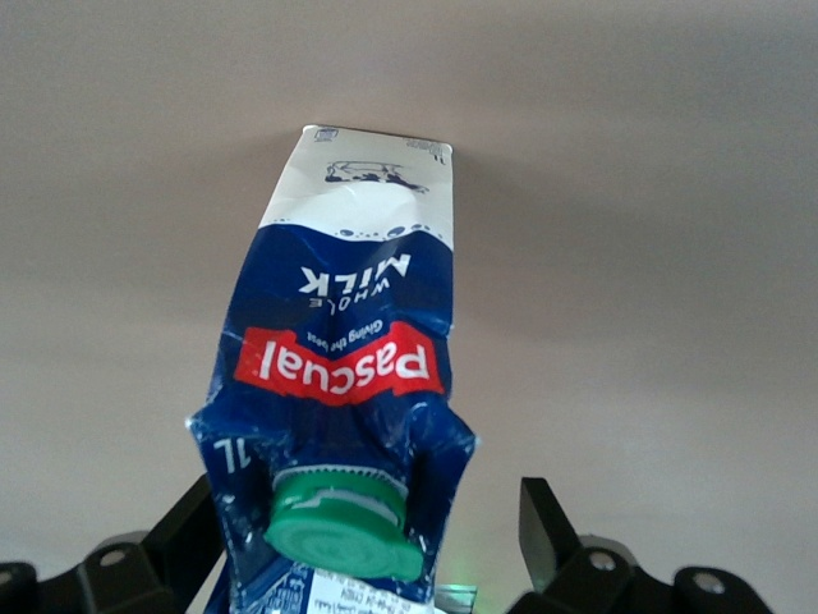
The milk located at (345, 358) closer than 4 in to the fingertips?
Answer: Yes
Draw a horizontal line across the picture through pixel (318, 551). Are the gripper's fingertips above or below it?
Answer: Above
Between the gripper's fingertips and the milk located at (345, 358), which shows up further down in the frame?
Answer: The gripper's fingertips
